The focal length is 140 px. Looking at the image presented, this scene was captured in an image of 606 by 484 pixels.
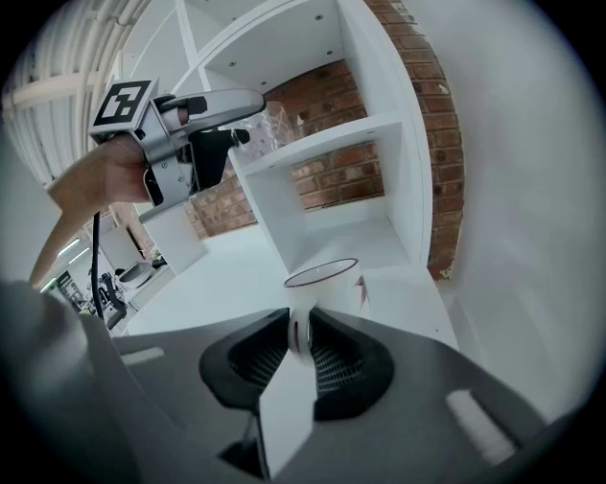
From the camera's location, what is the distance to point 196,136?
114mm

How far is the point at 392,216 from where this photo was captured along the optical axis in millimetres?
338

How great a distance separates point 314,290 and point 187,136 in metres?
0.19

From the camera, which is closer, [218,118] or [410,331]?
[218,118]

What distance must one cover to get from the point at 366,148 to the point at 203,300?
0.69 meters

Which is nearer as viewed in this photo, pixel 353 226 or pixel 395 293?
pixel 395 293

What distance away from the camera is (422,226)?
0.633 ft

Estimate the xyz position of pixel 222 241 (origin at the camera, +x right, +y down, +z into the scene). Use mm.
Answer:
(-415, -3, 699)

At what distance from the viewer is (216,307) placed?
1.078ft

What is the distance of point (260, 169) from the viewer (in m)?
0.23

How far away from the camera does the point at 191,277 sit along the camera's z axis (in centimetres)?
54.6

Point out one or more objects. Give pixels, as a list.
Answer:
- brick wall [419,84]

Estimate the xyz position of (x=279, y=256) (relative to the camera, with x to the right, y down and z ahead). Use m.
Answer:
(-0.050, 0.031, 0.309)

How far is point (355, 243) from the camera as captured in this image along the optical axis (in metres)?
0.35

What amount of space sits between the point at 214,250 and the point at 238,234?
26.4 cm

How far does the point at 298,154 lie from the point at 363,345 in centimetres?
26.2

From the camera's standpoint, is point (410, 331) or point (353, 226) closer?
point (410, 331)

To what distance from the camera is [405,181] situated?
19.8 cm
